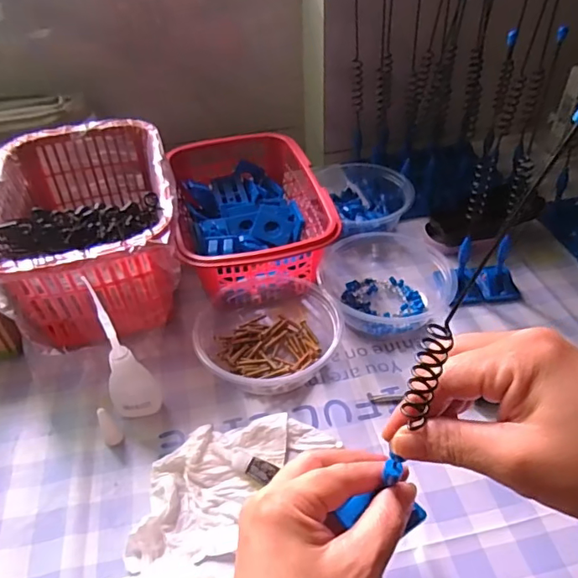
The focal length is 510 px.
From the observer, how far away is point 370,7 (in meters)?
0.534

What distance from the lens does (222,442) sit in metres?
0.363

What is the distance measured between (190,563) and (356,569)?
132 mm

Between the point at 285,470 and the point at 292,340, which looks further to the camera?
the point at 292,340

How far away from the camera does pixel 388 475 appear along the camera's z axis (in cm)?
25.8

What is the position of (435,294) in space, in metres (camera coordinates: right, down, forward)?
(0.134, 0.006, 0.465)

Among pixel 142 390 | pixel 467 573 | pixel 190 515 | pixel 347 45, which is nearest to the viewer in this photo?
pixel 467 573

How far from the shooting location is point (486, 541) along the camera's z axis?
0.316m

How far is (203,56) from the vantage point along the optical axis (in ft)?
2.378

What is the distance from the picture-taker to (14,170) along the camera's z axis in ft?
1.614

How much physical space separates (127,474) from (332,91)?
47.1cm

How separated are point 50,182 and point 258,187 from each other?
0.221m

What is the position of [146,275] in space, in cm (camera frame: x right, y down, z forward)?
(-11.6, -1.1, 41.4)

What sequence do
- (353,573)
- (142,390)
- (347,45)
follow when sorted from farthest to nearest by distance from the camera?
(347,45), (142,390), (353,573)

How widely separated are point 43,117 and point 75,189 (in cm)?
8.6

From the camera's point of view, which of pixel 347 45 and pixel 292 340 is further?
pixel 347 45

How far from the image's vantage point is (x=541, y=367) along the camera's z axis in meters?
0.205

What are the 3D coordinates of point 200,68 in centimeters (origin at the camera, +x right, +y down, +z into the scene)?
(-12.6, -31.2, 72.4)

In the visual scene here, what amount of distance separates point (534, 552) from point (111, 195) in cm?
50.8

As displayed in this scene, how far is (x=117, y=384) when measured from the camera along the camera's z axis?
371mm

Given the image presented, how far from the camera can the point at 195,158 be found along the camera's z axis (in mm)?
571

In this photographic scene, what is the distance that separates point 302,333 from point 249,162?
0.242m

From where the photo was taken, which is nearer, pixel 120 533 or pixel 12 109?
pixel 120 533
